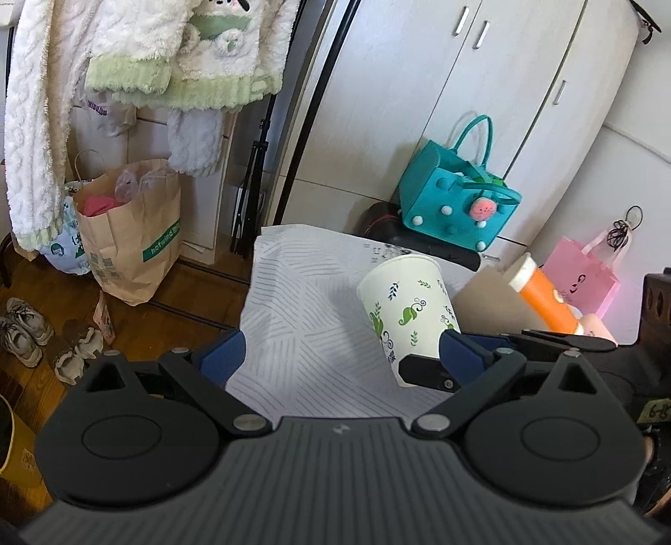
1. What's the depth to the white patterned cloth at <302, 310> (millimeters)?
Roughly 266 millimeters.
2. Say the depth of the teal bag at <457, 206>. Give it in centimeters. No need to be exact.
Roughly 75 centimeters.
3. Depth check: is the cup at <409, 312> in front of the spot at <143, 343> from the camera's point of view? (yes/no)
Yes.
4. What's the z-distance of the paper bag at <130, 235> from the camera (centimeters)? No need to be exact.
Roughly 66 centimeters.
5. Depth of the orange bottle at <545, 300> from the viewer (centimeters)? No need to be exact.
Roughly 33 centimeters.
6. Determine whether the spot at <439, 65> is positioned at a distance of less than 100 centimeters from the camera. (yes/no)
Yes.
